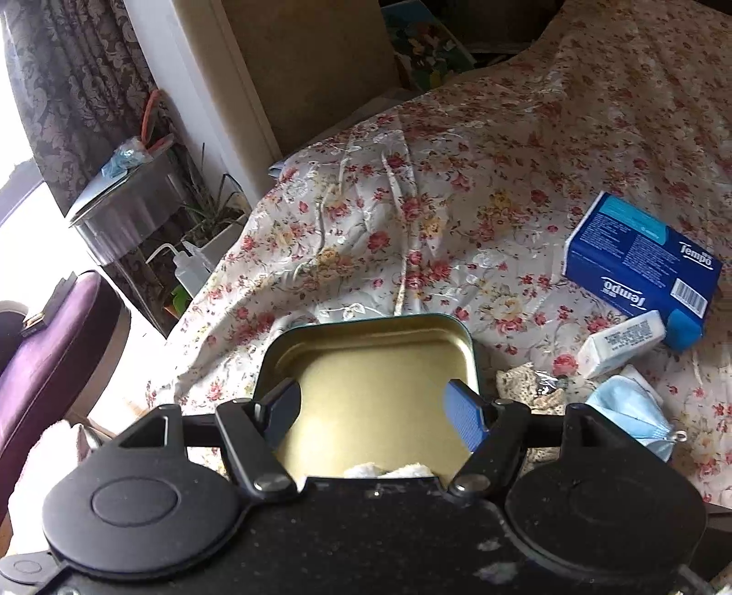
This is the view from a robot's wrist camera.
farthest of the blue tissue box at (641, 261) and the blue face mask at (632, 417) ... blue tissue box
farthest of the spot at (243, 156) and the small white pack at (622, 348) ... spot at (243, 156)
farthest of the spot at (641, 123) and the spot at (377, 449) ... spot at (641, 123)
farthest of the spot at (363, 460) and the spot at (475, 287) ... spot at (475, 287)
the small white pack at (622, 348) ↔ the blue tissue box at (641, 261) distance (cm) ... 8.3
